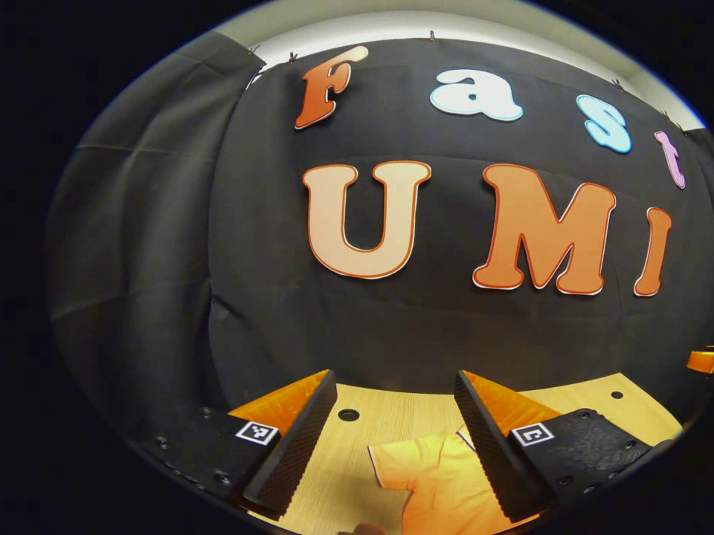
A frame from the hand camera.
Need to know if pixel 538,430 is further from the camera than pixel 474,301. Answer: no
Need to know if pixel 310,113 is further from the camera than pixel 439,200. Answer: yes
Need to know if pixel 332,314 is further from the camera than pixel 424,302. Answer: yes
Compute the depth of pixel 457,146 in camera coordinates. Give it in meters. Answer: around 0.441 m
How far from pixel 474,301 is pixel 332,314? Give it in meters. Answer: around 0.368 m
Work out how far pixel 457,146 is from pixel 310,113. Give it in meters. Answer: around 0.442 m
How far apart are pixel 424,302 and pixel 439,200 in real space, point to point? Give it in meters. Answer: around 0.274 m
